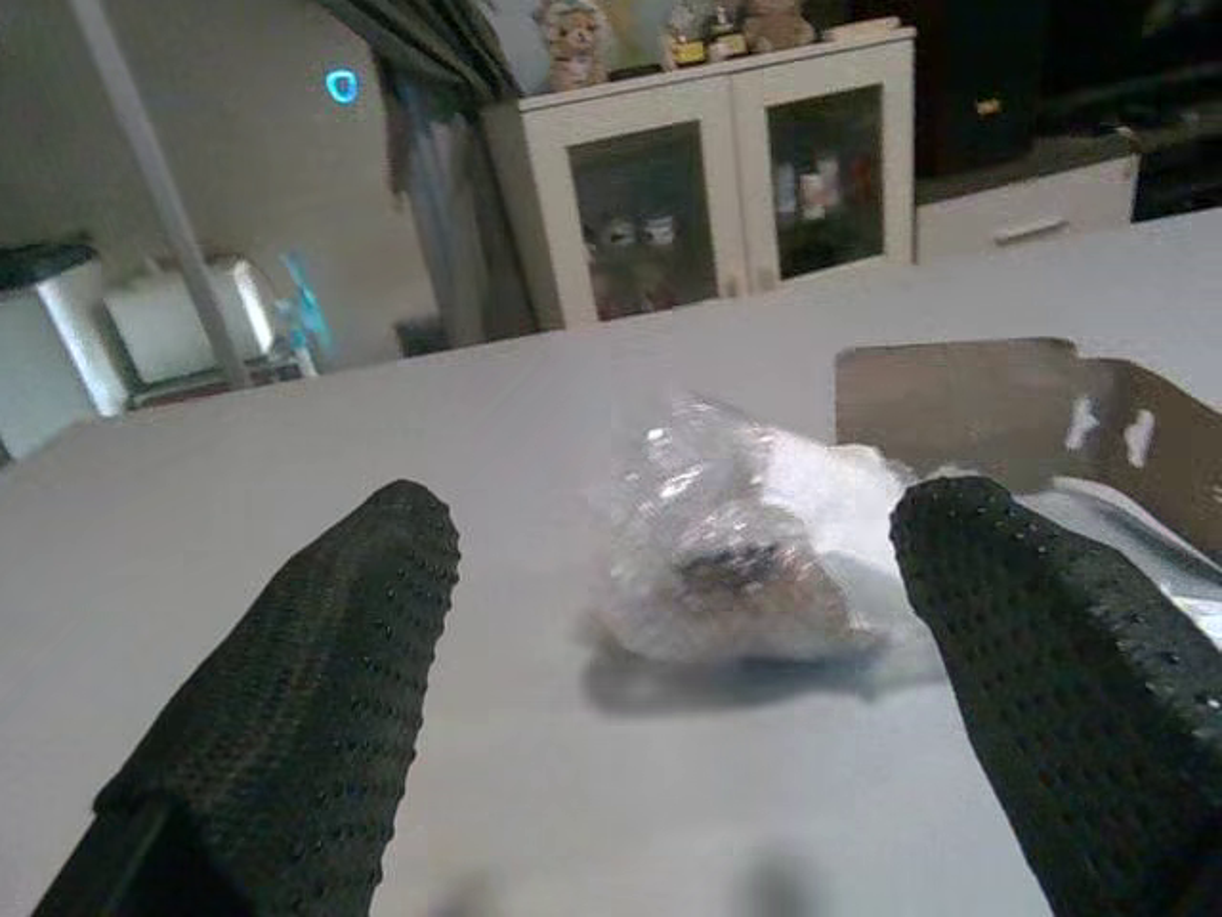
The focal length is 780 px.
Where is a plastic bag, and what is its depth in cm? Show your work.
Position in the image: (749, 553)
Endpoints: (759, 425), (759, 658)
Span in pixels = 658 - 425 = 233 px
Actual span: about 6.2 cm
Depth = focal length * actual span / span in pixels = 780 * 6.2 / 233 = 20.8 cm
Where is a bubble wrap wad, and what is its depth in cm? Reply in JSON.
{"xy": [281, 749], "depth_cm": 6.0}
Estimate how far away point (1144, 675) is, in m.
0.060
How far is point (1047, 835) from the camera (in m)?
0.072
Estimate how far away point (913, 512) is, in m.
0.097
